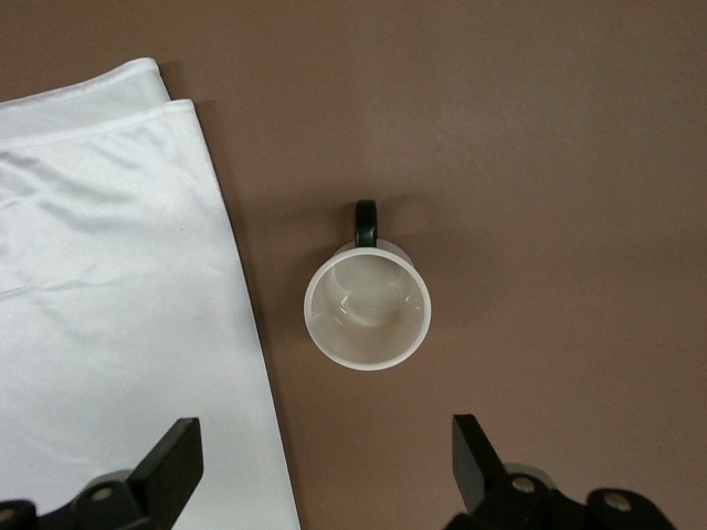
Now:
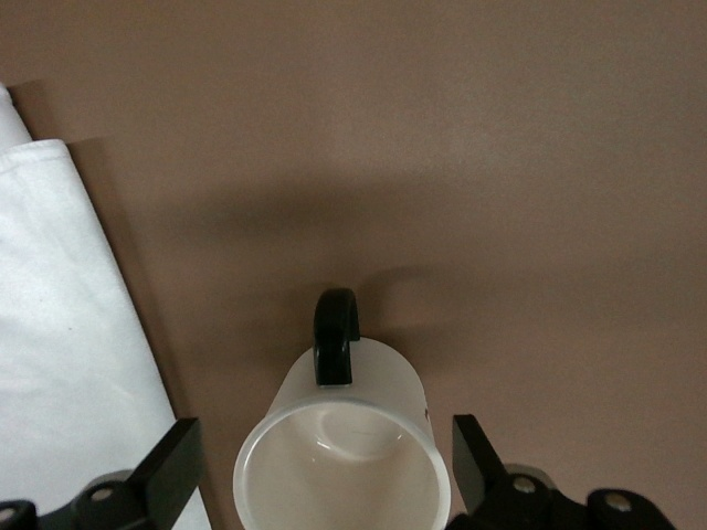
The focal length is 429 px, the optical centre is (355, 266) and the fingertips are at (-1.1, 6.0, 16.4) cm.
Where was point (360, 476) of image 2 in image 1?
[373, 332]
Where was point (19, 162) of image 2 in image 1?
[165, 113]
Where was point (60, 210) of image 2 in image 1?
[185, 146]
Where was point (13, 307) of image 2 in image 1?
[144, 213]
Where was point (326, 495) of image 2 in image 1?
[351, 339]
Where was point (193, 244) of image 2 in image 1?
[269, 173]
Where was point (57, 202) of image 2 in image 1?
[184, 141]
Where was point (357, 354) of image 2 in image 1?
[378, 242]
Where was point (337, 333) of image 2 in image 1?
[369, 220]
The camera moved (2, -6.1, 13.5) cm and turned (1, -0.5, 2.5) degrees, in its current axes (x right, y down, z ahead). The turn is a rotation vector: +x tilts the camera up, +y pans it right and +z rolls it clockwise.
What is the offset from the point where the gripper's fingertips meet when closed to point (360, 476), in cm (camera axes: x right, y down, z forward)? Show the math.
Same point in image 1: (373, 332)
Lens distortion: small
With the camera's turn undone = (373, 332) rotated by (-1, 0.5, -2.5) degrees = (380, 339)
Disparity in y = 339 − 476 = -137 px
Pixels from centre = 339 − 266 = 73 px
Depth = (focal length × move down − pixels from centre × move ahead) ÷ disparity = (429 × (-6.1) − 73 × 13.5) ÷ (-137) = (-2616.9 − 985.5) ÷ (-137) = -3602.4 ÷ (-137) = 26.3 cm
Right of the camera = (x − centre x) × depth ÷ focal length = (360 − 355) × 26.3 ÷ 429 = 0.3 cm
Down from the camera = (y − centre y) × depth ÷ focal length = (476 − 266) × 26.3 ÷ 429 = 12.9 cm
From the fingertips = (right, down, depth) − fingertips = (0.3, 12.9, 26.3) − (-1.1, 6.0, 16.4) = (1.4, 6.9, 9.9) cm
Between the fingers? no
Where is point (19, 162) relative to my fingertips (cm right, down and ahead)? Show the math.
Same point in image 1: (165, 113)
Lens distortion: small
With the camera's turn undone = (165, 113) rotated by (-1, 0.5, -2.5) degrees = (164, 130)
Disparity in x = 164 − 19 = 145 px
Pixels from centre = 164 − 355 = -191 px
Depth = (focal length × move right − pixels from centre × move ahead) ÷ disparity = (429 × 2 − (-191) × 13.5) ÷ 145 = (858 − (-2578.5)) ÷ 145 = 3436.5 ÷ 145 = 23.7 cm
Right of the camera ≈ -18.8 cm
Down from the camera ≈ -5.8 cm
From the fingertips = (right, down, depth) − fingertips = (-18.8, -5.8, 23.7) − (-1.1, 6.0, 16.4) = (-17.7, -11.8, 7.3) cm
Between the fingers? no
